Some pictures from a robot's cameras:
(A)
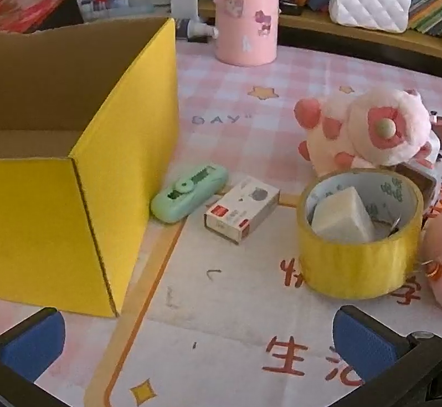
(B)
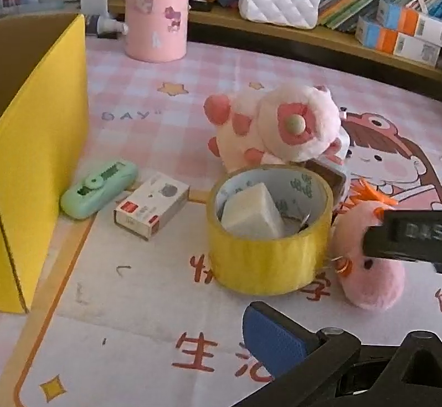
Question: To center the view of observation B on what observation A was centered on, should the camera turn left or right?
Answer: left

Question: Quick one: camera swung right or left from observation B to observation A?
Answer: left

